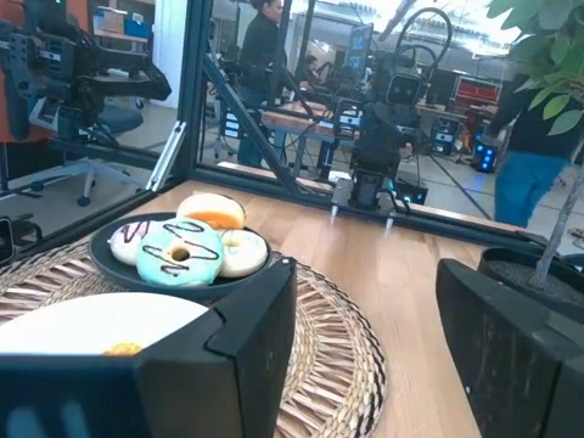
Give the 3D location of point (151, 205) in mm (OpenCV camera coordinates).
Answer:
(-225, -23, 657)

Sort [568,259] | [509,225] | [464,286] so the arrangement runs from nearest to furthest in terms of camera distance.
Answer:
[464,286], [568,259], [509,225]

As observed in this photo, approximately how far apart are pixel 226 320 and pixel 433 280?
55.8cm

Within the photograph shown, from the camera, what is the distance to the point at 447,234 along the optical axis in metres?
0.768

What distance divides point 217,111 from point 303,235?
1.115ft

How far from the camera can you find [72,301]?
34.8 cm

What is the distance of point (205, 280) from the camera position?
0.397 meters

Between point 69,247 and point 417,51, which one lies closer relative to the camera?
point 69,247

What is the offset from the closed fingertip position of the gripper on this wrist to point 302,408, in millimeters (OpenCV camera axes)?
(-11, 128, 197)

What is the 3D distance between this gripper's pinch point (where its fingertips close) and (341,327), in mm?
320

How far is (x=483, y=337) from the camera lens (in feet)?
0.255

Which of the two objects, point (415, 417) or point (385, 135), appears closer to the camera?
point (415, 417)

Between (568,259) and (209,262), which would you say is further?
(568,259)

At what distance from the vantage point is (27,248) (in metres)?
0.456

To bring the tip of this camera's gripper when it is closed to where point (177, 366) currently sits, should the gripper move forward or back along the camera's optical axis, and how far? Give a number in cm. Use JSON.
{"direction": "back", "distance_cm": 6.0}

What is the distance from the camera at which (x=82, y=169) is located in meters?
3.226

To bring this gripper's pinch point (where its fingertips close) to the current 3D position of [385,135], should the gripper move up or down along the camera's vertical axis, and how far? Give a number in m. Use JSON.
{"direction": "up", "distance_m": 0.146}

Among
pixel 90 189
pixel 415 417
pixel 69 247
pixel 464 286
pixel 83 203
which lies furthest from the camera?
pixel 90 189

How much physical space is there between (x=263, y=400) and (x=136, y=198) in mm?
639

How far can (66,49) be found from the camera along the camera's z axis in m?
0.614

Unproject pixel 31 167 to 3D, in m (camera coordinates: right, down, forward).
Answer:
(-1.843, -0.367, 2.942)

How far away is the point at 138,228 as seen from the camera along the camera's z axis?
1.539ft

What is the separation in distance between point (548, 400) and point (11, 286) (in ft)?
1.470

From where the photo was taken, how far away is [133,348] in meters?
0.330

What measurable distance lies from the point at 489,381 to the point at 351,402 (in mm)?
270

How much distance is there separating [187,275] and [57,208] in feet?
8.335

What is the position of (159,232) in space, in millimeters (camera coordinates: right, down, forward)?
(-133, 14, 414)
